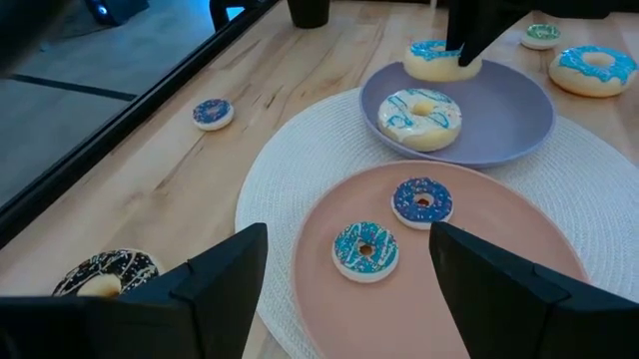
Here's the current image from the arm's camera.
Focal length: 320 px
Say the depth of point (51, 195). (Unit: cm) Just the number.
=> 32.3
If I'm looking through this camera, how far away is point (335, 328) in cm? Just the number.
=> 20.8
Looking at this photo, what's the depth of point (152, 107) in cm? Just the number.
=> 41.9
Quick one: depth of point (79, 241) in cm? Just the number.
=> 28.7
